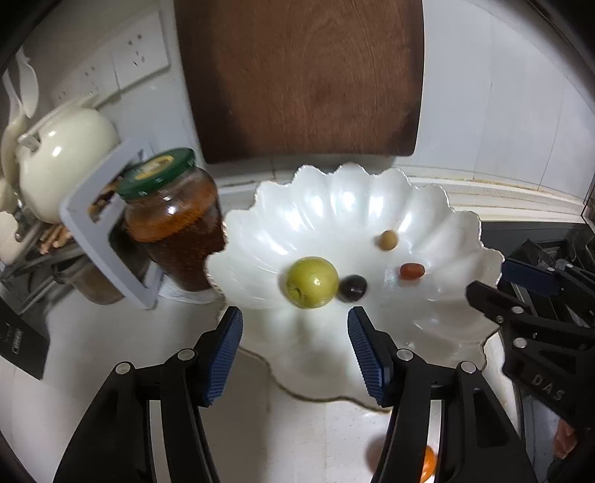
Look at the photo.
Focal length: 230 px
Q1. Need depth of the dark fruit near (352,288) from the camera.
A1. Maybe 20.7 cm.

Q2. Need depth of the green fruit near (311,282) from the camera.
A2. Maybe 19.0 cm.

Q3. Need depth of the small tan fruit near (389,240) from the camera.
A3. Maybe 25.9 cm.

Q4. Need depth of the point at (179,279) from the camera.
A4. Maybe 22.8 cm.

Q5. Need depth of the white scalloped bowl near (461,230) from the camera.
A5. Maybe 21.4 cm.

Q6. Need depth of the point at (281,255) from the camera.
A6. Maybe 25.8 cm.

